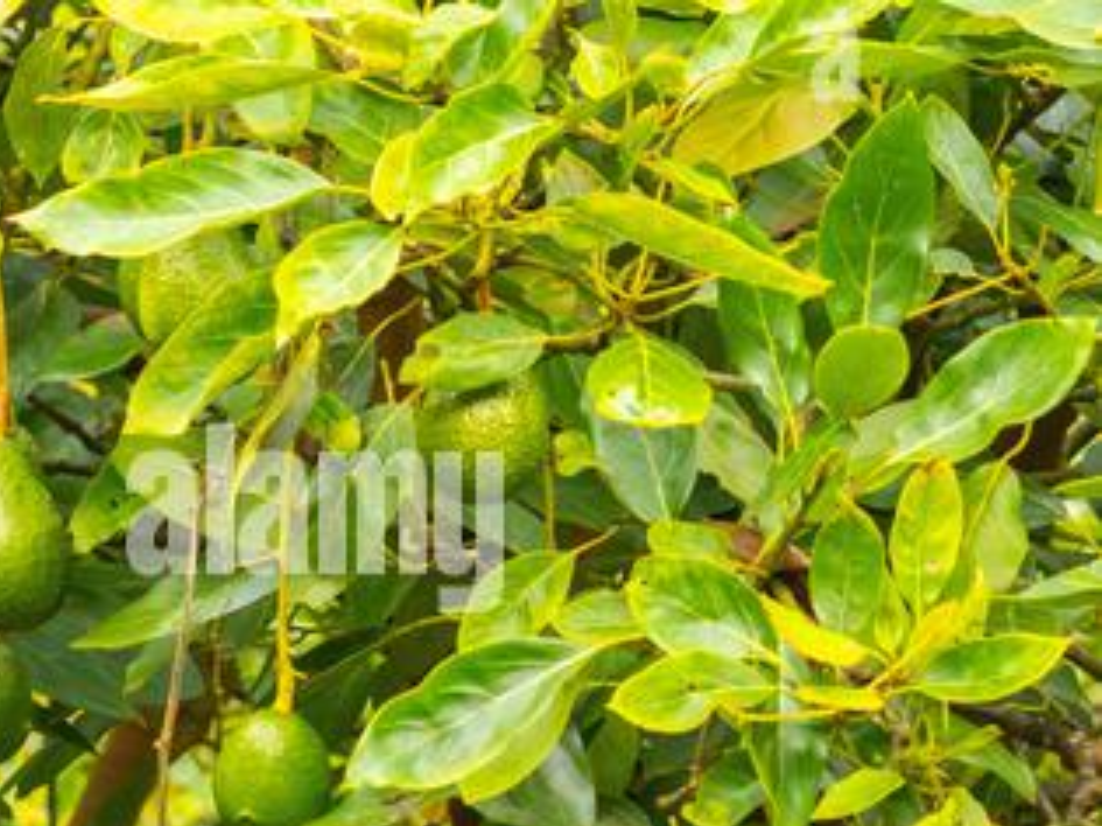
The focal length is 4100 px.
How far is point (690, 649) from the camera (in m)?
2.05
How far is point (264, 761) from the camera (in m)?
2.22
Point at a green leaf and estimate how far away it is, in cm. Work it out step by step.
Position in the image: (169, 201)
Edges: (26, 229), (320, 176)
Span in the image = √((320 − 26)² + (229 − 176)²) = 299 px
Actual span ≈ 14.9 cm
Distance from the camera = focal length × actual span / span in the image = 4100 × 14.9 / 299 = 204.3 cm
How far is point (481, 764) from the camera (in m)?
2.07
